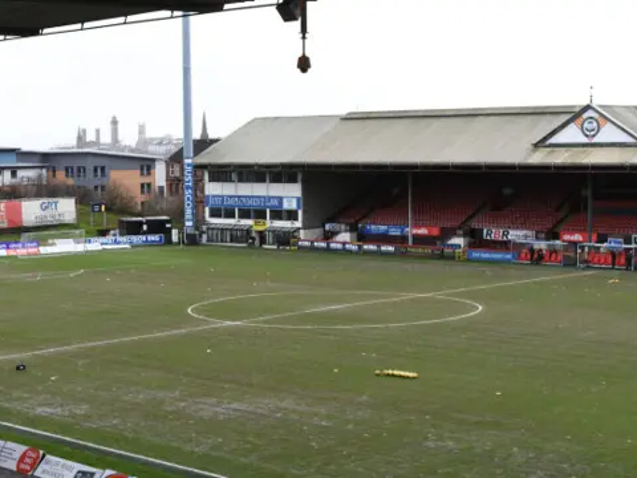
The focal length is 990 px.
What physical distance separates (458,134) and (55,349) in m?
41.5

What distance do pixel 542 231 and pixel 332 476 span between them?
47507 mm

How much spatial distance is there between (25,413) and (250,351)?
9022 mm

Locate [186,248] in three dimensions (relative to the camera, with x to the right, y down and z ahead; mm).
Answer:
(-9538, 719, 71317)

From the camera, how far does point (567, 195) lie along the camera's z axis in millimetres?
66605

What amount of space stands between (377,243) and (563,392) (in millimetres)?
43413

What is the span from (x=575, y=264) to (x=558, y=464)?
39.6m

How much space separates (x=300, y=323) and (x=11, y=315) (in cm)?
1139

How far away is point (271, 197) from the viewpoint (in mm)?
72359

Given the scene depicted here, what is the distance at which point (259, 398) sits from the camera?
77.3ft

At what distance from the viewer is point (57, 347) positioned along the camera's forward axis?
101 ft

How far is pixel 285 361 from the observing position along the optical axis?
2809 centimetres

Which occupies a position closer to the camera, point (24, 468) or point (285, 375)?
point (24, 468)

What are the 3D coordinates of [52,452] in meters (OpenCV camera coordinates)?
(-5.03, 4.03, 18.59)

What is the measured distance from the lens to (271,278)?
166 ft

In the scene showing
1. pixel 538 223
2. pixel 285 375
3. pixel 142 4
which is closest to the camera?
pixel 142 4

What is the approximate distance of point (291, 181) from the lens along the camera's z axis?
71289 mm

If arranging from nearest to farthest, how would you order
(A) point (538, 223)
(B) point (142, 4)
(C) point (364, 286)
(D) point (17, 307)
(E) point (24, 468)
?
(E) point (24, 468), (B) point (142, 4), (D) point (17, 307), (C) point (364, 286), (A) point (538, 223)

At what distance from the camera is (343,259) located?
61.9 metres

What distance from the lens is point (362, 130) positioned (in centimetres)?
7230

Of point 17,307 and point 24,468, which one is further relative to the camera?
point 17,307

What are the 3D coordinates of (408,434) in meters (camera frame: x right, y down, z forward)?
(1.82, 3.99, 20.30)

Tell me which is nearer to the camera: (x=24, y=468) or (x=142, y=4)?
(x=24, y=468)
